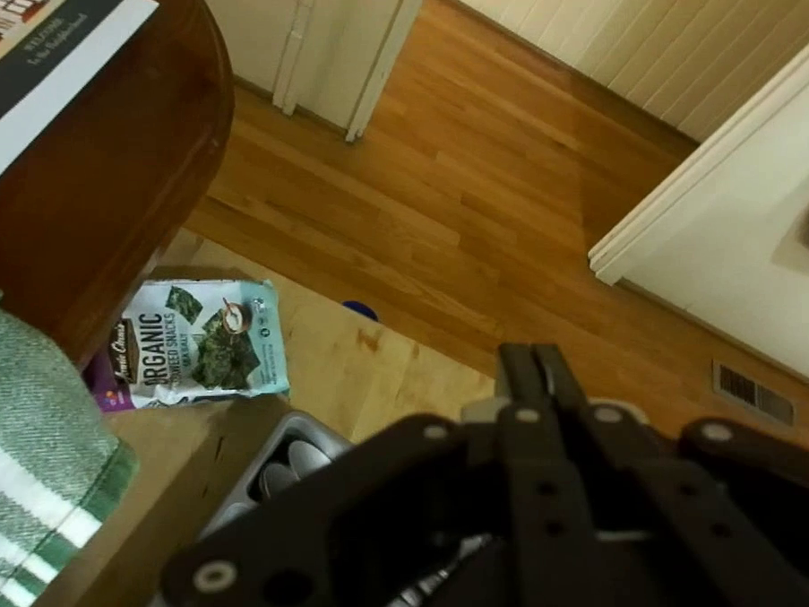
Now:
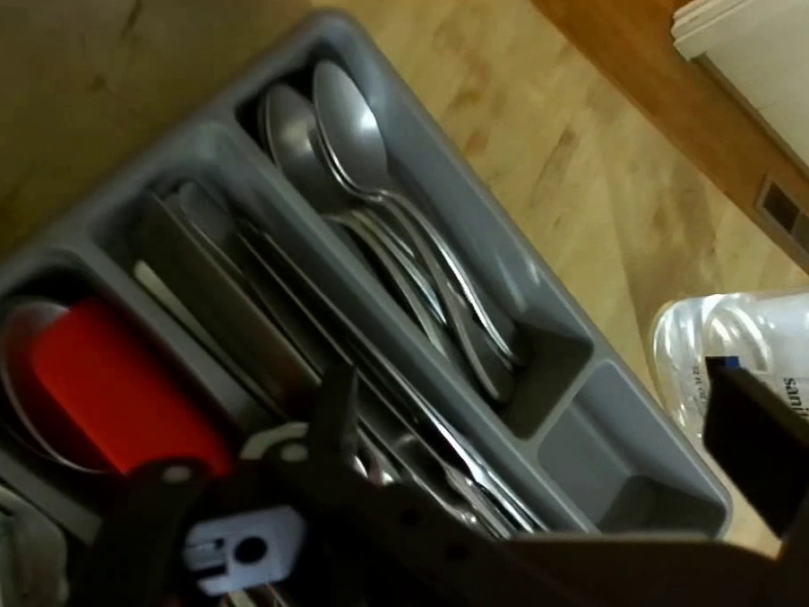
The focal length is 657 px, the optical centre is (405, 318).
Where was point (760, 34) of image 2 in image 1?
[661, 254]
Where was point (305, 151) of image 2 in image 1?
hidden
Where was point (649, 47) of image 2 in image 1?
[575, 283]
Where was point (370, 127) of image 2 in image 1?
hidden
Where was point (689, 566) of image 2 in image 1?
on the gripper
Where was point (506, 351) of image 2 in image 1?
hidden
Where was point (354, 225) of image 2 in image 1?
hidden
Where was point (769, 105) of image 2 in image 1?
[691, 303]
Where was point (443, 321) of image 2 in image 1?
hidden
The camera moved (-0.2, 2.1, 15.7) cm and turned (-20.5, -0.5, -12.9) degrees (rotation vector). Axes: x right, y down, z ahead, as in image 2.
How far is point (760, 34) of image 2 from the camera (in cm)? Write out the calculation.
In image 1: (661, 254)
Lens distortion: small
Without the rotation = (661, 254) rotated by (20.5, 0.5, 12.9) degrees = (727, 67)
Parallax in x = 727 - 760 = -33 px
Pixels from centre = 727 - 405 = 322 px
Depth = (focal length · move right - pixels from centre · move ahead) / parallax = (657 · (-0.2) - 322 · 15.7) / (-33) = (-131.4 - 5055.4) / (-33) = -5186.8 / (-33) = 157.2 cm
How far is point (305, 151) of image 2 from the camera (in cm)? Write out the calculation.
In image 1: hidden, so can't triangulate
Depth ≈ 27.9 cm
